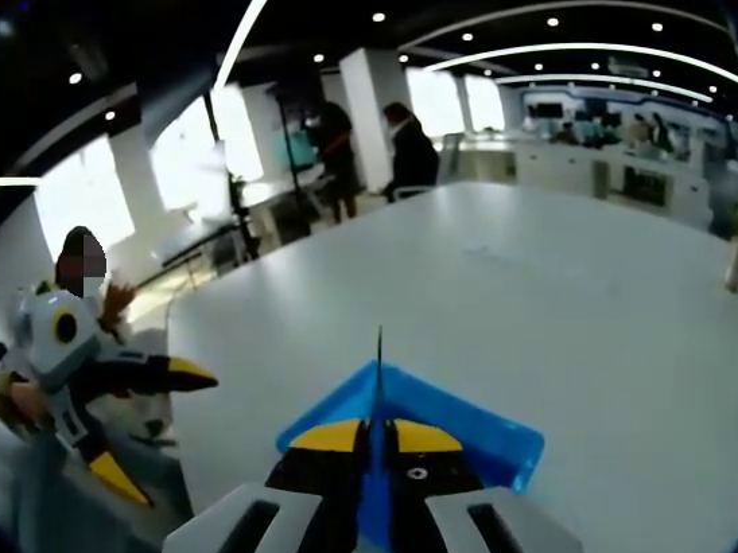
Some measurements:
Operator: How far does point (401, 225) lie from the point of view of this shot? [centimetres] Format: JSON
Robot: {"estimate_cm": 75.3}
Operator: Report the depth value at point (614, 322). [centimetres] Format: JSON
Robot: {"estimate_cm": 27.2}
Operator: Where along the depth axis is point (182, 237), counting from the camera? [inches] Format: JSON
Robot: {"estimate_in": 31.3}
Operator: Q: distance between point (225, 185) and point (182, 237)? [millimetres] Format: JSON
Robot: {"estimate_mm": 251}
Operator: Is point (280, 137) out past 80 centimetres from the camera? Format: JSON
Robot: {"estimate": true}
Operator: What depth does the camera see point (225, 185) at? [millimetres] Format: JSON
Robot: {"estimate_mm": 726}
